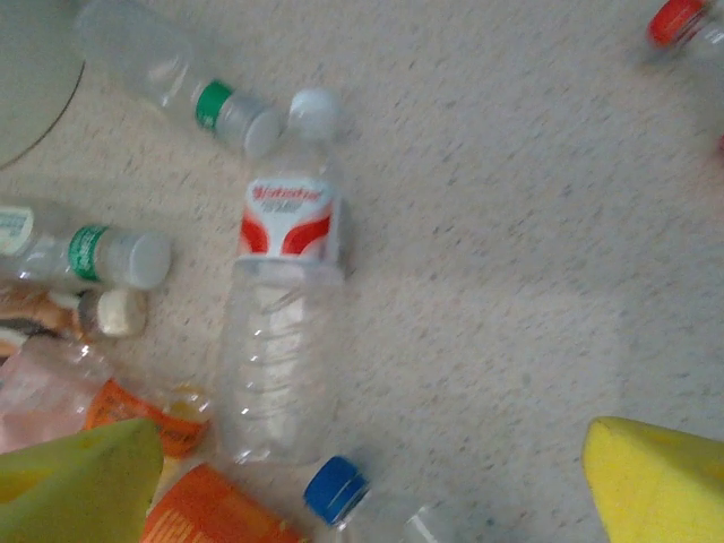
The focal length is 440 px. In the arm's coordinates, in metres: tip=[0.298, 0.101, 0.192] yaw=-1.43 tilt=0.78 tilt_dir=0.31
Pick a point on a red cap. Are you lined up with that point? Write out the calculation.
Red cap: pixel (660, 31)
Where the gripper would land if it went straight down: (418, 425)
Offset right in the image ≈ 0.158 m
Offset up in the image ≈ 0.227 m
Image right, in the arm's axes = (cos(yaw), sin(yaw)) = (cos(-1.43), sin(-1.43)) = (0.140, -0.990)
Image up, in the arm's axes = (-sin(yaw), cos(yaw)) = (0.990, 0.140)
Move = offset right * image right + offset up * image up = 0.158 * (0.140, -0.990) + 0.227 * (0.990, 0.140) = (0.247, -0.125) m
New position = tip + move = (0.298, 0.101) + (0.247, -0.125) = (0.545, -0.024) m
Distance to move = sqrt(0.247^2 + (-0.125)^2) = 0.277 m
Lined up (within 0.02 m)? 0.277 >= 0.02, so no
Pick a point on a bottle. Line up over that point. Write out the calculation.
Bottle: pixel (152, 57)
Where the gripper would land if it went straight down: (418, 425)
Offset right in the image ≈ -0.171 m
Offset up in the image ≈ 0.243 m
Image right, in the arm's axes = (cos(yaw), sin(yaw)) = (cos(-1.43), sin(-1.43)) = (0.140, -0.990)
Image up, in the arm's axes = (-sin(yaw), cos(yaw)) = (0.990, 0.140)
Move = offset right * image right + offset up * image up = -0.171 * (0.140, -0.990) + 0.243 * (0.990, 0.140) = (0.217, 0.203) m
New position = tip + move = (0.298, 0.101) + (0.217, 0.203) = (0.515, 0.304) m
Distance to move = sqrt(0.217^2 + 0.203^2) = 0.297 m
Lined up before the move (within 0.02 m)? 0.297 >= 0.02, so no
